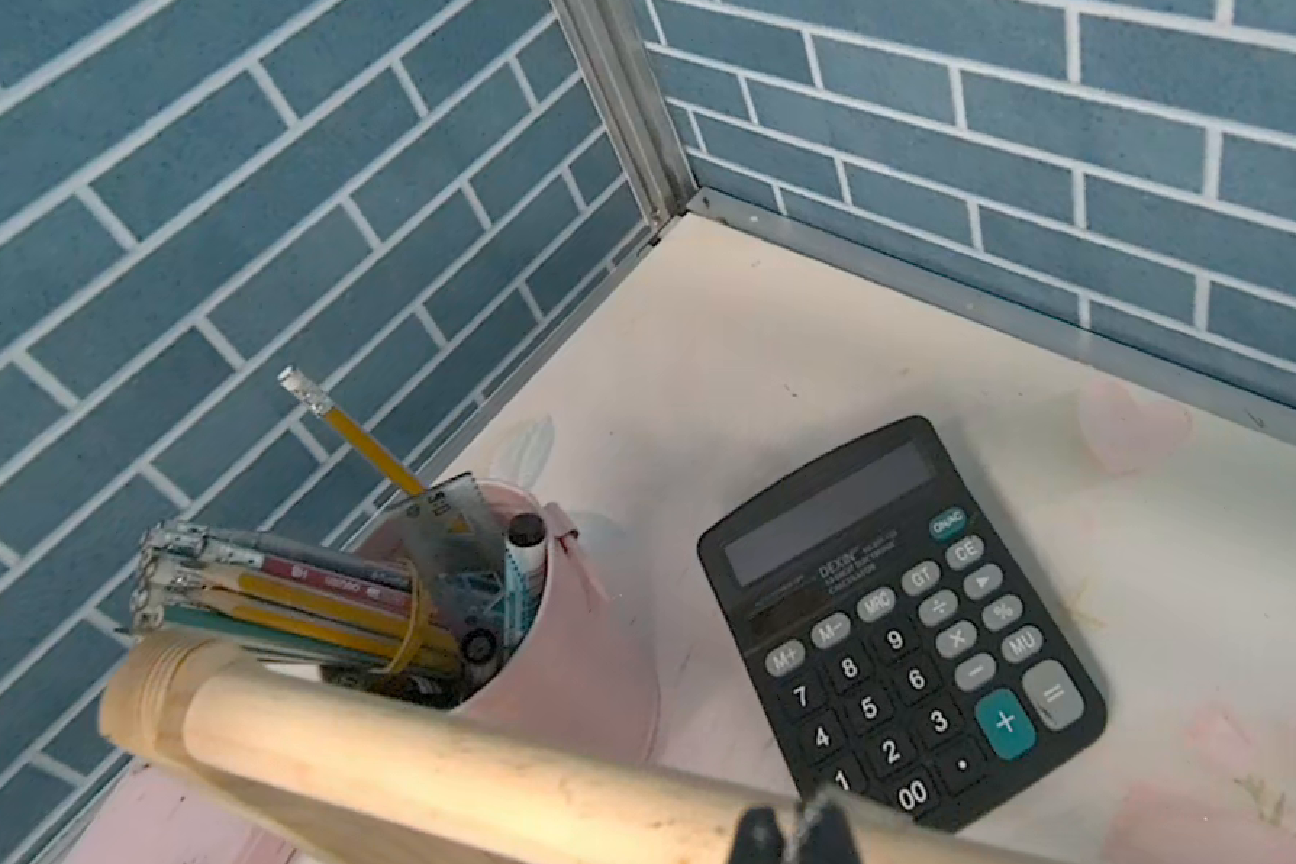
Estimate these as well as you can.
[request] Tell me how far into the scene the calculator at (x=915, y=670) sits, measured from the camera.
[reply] roughly 39.2 cm
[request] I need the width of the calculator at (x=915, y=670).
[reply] roughly 12.1 cm
